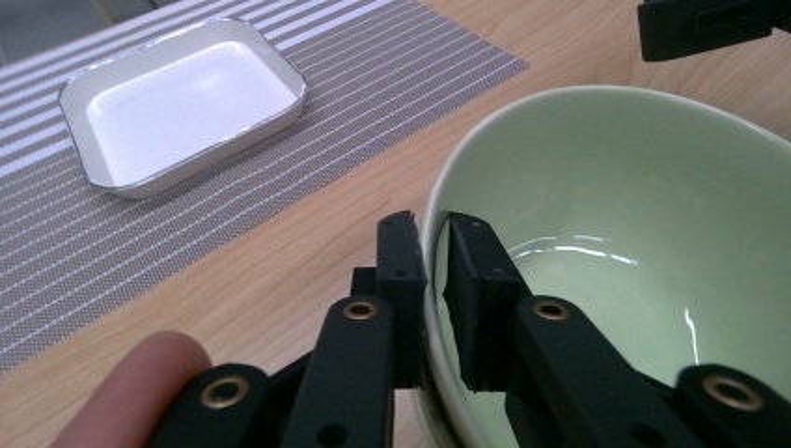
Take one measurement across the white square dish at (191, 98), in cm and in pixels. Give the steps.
Actual size ≈ 14.9 cm
Edges: (77, 148), (288, 64)
Size in the image = sqrt((288 - 77)^2 + (148 - 64)^2) = 227 px
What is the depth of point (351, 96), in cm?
30.1
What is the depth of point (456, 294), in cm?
8.9
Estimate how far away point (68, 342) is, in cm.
20.0
